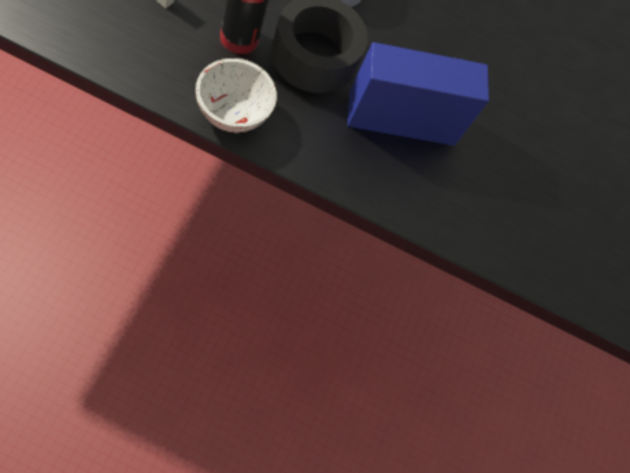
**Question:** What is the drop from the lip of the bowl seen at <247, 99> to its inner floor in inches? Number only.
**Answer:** 1.5

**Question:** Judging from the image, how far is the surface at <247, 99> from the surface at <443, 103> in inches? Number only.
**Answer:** 9.0

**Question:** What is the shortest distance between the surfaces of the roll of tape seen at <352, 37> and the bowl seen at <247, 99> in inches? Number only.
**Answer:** 1.5

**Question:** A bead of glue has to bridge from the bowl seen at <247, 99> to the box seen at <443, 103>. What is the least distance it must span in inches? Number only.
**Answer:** 3.8

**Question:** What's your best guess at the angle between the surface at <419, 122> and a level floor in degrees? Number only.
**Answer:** 90

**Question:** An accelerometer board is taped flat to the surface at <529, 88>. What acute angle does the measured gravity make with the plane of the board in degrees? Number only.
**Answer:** 90

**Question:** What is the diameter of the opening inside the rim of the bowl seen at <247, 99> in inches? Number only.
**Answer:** 3.3

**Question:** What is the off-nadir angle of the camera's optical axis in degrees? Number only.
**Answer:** 28

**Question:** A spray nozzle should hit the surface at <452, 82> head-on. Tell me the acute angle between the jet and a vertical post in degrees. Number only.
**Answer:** 0

